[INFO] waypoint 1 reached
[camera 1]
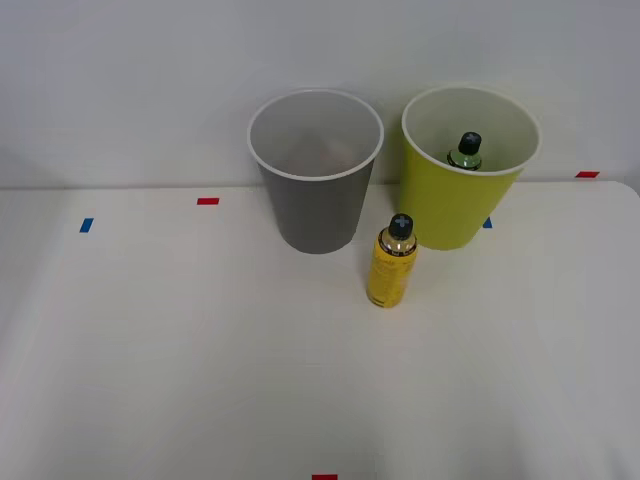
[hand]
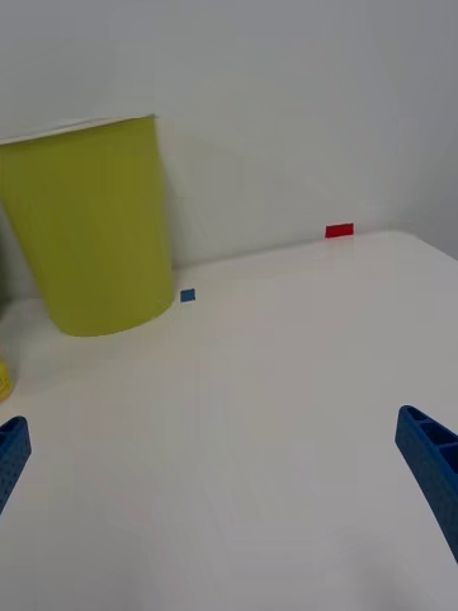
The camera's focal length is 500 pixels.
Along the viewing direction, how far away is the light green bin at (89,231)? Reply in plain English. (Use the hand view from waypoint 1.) Measured from the camera, the light green bin at (89,231) is 20.3in away.
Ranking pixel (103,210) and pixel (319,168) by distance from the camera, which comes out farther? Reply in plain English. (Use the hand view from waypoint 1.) Ranking pixel (103,210) and pixel (319,168) by depth, the farther comes out as pixel (319,168).
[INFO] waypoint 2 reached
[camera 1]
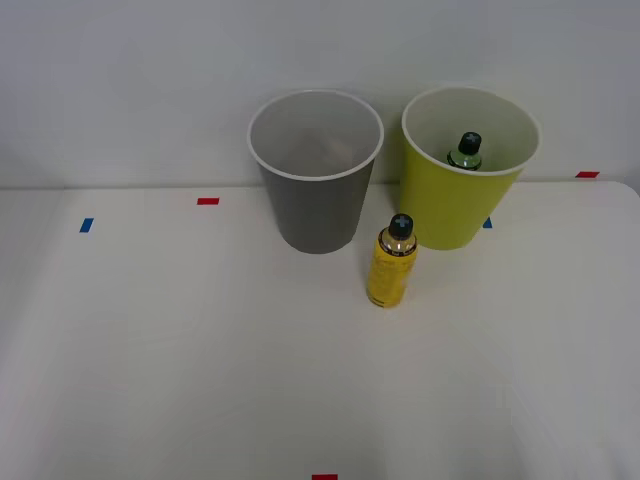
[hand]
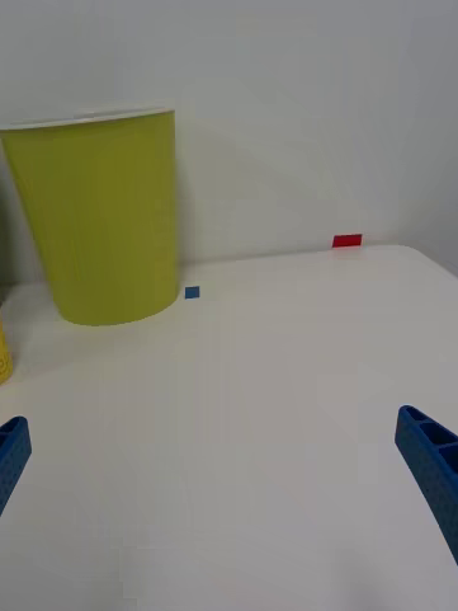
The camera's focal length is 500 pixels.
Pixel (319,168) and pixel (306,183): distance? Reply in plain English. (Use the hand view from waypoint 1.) The 3D distance between pixel (319,168) and pixel (306,183) comes to 1.1in.
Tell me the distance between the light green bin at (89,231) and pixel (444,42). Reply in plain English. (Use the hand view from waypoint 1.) The distance from the light green bin at (89,231) to pixel (444,42) is 20.8in.
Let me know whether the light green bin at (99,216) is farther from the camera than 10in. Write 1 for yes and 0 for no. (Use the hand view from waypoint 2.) 1
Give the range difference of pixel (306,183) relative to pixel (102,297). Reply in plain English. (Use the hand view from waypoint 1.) The camera's distance to pixel (306,183) is greater than its distance to pixel (102,297) by 6.3in.
